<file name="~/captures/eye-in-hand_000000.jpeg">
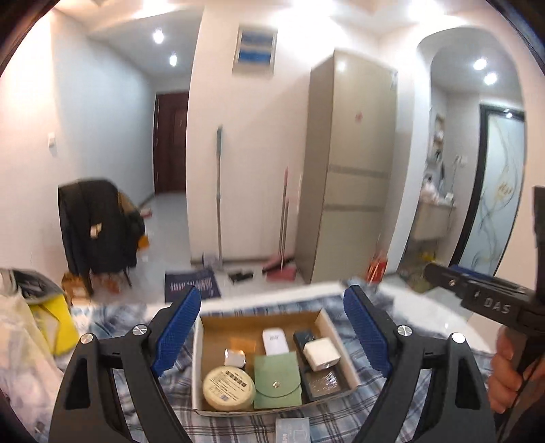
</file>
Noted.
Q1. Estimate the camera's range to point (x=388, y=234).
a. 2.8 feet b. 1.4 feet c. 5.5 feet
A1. c. 5.5 feet

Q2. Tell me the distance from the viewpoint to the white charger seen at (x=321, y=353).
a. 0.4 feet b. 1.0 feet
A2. b. 1.0 feet

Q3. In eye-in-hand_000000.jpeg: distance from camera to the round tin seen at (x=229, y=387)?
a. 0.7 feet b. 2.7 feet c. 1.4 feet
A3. a. 0.7 feet

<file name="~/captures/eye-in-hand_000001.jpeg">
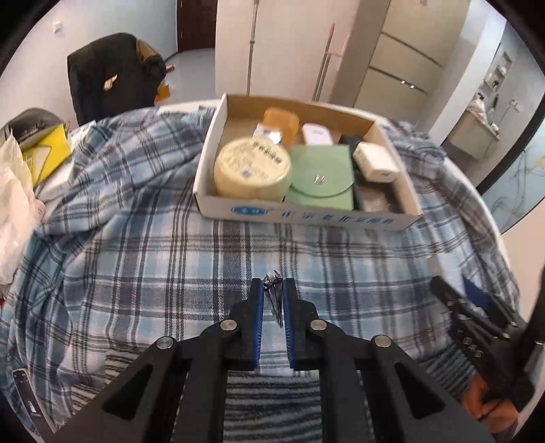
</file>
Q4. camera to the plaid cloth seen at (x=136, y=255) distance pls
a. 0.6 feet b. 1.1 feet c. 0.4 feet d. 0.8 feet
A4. a. 0.6 feet

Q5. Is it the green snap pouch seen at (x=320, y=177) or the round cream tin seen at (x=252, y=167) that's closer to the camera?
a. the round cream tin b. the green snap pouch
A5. a. the round cream tin

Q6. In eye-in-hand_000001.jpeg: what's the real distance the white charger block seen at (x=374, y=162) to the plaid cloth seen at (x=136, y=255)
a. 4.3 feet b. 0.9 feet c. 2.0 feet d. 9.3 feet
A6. b. 0.9 feet

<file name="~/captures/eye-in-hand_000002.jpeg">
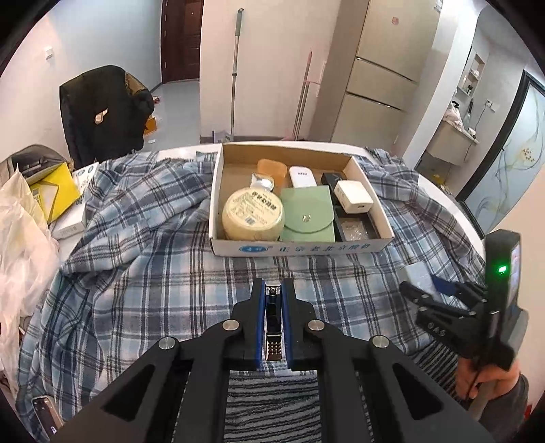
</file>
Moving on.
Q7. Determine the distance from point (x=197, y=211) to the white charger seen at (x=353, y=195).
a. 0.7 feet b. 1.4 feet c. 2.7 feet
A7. a. 0.7 feet

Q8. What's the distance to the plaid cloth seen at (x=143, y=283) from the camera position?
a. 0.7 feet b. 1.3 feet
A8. a. 0.7 feet

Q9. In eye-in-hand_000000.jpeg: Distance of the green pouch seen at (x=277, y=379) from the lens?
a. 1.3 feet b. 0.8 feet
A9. b. 0.8 feet

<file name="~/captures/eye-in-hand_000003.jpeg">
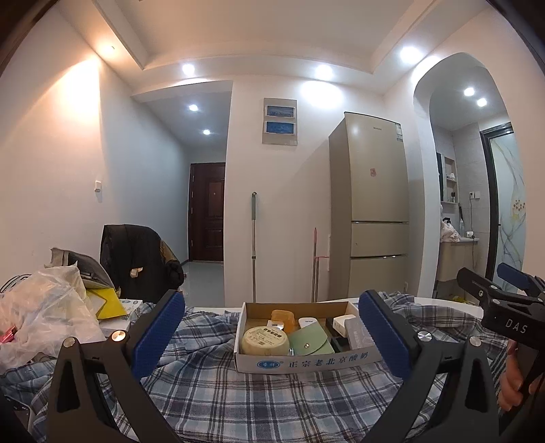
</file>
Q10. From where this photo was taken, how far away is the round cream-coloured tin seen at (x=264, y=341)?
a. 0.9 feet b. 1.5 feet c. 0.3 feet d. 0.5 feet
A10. a. 0.9 feet

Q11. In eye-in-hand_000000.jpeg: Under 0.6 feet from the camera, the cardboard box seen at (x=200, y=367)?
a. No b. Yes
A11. a. No

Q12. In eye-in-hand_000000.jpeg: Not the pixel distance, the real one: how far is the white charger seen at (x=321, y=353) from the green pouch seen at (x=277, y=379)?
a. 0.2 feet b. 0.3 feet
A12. b. 0.3 feet

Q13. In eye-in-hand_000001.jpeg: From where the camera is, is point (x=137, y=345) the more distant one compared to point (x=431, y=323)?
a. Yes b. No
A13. b. No

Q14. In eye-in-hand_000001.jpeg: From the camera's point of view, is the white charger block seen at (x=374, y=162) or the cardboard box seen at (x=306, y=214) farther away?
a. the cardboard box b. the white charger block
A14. b. the white charger block

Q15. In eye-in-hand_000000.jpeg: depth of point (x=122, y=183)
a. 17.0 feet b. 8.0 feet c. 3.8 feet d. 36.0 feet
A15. b. 8.0 feet

